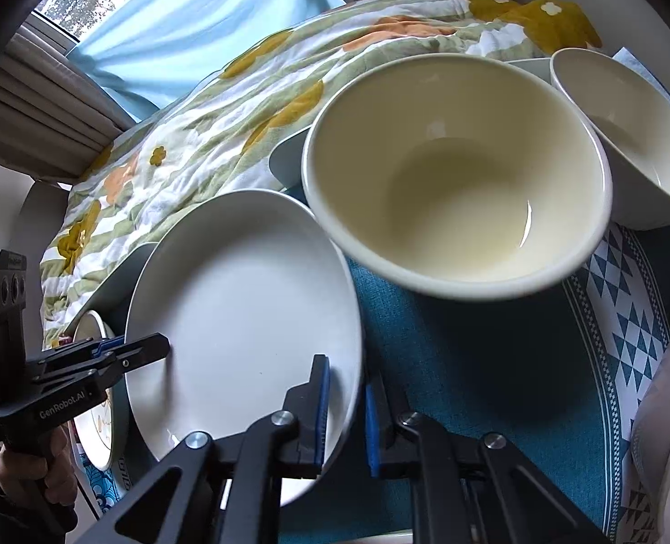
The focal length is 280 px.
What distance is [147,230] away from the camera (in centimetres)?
59.4

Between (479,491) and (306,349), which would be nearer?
(479,491)

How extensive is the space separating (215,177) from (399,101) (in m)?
0.517

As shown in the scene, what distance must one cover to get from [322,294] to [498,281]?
0.090 meters

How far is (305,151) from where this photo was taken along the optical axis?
10.7 cm

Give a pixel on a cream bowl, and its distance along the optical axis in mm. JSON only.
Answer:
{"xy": [455, 175], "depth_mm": 121}

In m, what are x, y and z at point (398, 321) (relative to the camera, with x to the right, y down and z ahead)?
(0.031, 0.024, 0.131)

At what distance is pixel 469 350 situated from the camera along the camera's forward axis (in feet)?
0.373

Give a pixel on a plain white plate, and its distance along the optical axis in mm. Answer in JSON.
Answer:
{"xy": [242, 311], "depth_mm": 161}

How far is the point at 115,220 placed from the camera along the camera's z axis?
0.669m

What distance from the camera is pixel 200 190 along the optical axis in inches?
21.33

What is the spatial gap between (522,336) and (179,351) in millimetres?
210

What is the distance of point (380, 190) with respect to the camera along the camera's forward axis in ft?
0.413

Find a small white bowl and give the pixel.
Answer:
(627, 134)

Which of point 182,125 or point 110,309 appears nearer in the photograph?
point 110,309

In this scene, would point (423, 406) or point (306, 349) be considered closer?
point (423, 406)

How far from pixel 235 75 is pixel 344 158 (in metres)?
0.800

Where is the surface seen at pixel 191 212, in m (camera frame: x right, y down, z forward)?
(-0.098, -0.042, 0.170)

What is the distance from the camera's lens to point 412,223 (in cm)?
13.0

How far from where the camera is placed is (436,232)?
0.405 feet
